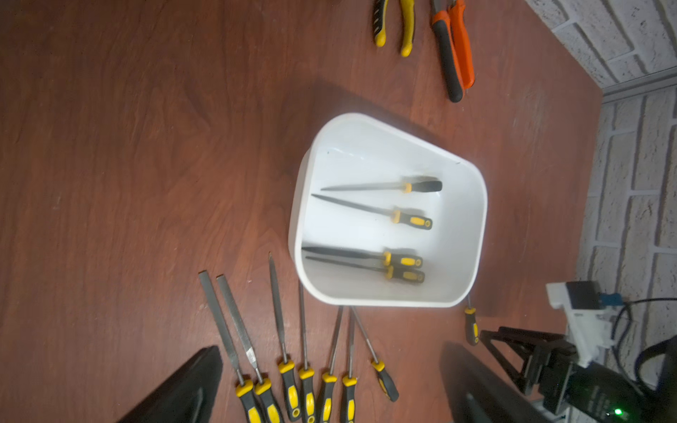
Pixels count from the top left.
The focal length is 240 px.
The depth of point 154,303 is 21 cm.
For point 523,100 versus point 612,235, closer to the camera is point 523,100.
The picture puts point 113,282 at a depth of 19 cm.
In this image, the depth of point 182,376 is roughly 7 cm.
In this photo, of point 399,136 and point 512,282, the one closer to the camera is point 399,136.
